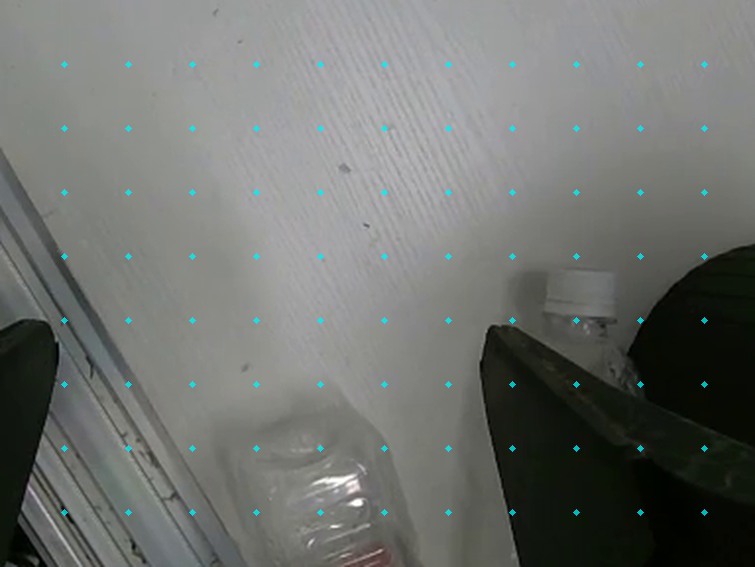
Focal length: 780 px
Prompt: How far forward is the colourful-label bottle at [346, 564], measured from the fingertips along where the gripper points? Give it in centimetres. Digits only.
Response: 2.1

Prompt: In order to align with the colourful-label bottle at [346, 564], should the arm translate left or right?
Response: right

